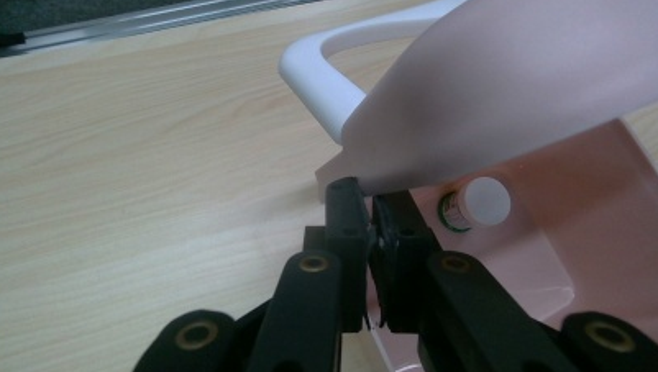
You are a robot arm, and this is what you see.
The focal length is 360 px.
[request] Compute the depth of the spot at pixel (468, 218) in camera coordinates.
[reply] Roughly 29 centimetres.
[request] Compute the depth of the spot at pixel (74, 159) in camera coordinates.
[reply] Roughly 32 centimetres.
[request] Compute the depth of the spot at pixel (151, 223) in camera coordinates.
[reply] Roughly 31 centimetres.
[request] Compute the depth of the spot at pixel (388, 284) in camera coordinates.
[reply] Roughly 8 centimetres.
